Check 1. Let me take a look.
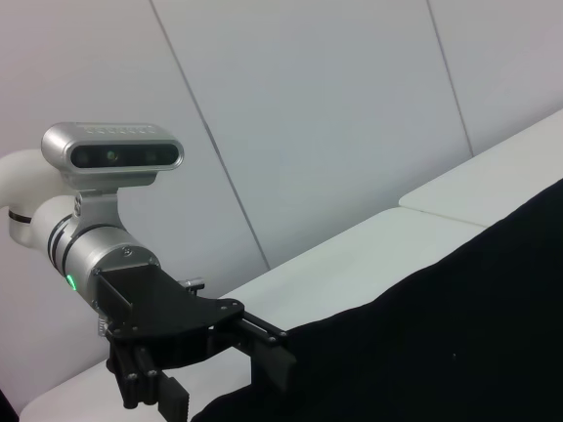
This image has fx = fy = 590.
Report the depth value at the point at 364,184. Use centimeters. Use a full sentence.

From the look of it, the point at 364,184 is 95 centimetres from the camera.

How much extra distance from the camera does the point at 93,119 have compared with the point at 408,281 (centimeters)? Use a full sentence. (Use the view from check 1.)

Along the optical axis, the point at 93,119 is offset behind the point at 408,281 by 16 centimetres.

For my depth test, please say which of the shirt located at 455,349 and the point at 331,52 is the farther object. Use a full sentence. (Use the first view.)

Between the shirt located at 455,349 and the point at 331,52, the greater distance from the camera belongs to the point at 331,52.

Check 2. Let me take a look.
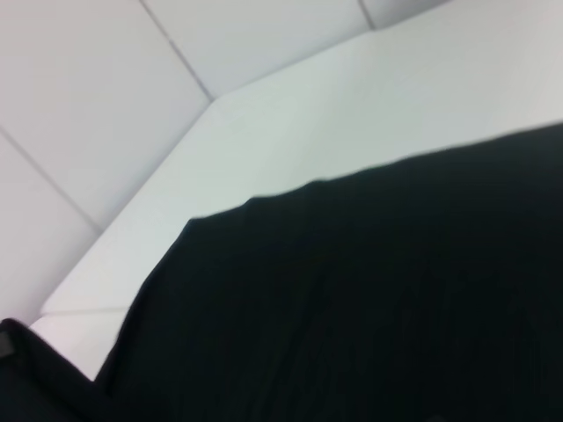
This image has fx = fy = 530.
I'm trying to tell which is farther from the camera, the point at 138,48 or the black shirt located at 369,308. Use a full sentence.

Ranking the point at 138,48 and the black shirt located at 369,308 by depth, the farther comes out as the point at 138,48.

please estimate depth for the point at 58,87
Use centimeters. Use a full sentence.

From the look of it, the point at 58,87 is 91 centimetres from the camera.

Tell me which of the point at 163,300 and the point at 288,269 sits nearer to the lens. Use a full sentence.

From the camera's viewpoint, the closer of the point at 163,300 and the point at 288,269 is the point at 288,269.

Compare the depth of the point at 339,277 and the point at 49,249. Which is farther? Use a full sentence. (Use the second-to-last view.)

Of the point at 339,277 and the point at 49,249, the more remote from the camera is the point at 339,277.

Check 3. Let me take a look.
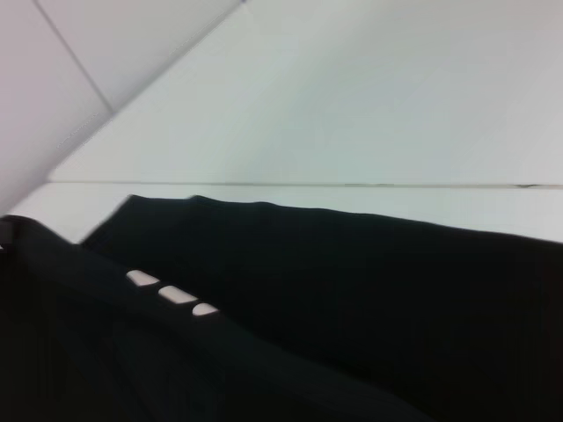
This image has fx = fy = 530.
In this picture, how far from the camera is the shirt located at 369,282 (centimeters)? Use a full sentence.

Along the camera's viewing axis, the shirt located at 369,282 is 36 centimetres out.

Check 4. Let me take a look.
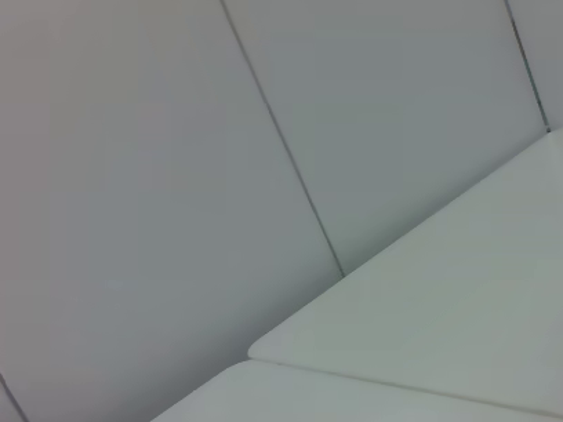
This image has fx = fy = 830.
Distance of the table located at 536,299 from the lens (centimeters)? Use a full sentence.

From where the picture was taken, the table located at 536,299 is about 70 centimetres away.

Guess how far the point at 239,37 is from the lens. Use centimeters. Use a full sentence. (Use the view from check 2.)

The point at 239,37 lies at roughly 103 centimetres from the camera.

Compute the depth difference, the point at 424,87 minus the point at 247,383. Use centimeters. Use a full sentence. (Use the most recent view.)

Compared with the point at 247,383, the point at 424,87 is farther from the lens by 25 centimetres.

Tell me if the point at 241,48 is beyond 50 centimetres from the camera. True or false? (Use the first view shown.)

True.

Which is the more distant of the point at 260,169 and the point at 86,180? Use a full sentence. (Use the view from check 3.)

For the point at 260,169 versus the point at 86,180, the deeper object is the point at 86,180.

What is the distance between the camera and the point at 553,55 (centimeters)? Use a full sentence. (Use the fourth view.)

The distance between the lens and the point at 553,55 is 110 centimetres.

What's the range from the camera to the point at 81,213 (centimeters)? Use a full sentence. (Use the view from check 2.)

The distance between the lens and the point at 81,213 is 93 centimetres.

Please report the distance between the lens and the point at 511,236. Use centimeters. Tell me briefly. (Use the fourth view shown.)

The scene depth at the point at 511,236 is 85 centimetres.

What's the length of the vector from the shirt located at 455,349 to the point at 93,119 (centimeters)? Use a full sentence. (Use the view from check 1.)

distance from the shirt located at 455,349 to the point at 93,119 is roughly 56 centimetres

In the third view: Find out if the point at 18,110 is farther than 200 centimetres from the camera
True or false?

False.

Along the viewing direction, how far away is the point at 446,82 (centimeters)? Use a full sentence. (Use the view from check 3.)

From the lens, the point at 446,82 is about 53 centimetres away.

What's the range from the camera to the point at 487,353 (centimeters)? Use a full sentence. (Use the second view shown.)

Measured from the camera, the point at 487,353 is 33 centimetres away.

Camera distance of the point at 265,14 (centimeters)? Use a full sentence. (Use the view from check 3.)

Seen from the camera, the point at 265,14 lies at a depth of 100 centimetres.

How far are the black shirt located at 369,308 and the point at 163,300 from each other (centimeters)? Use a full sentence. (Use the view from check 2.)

Taking depth into account, the black shirt located at 369,308 and the point at 163,300 are 29 centimetres apart.

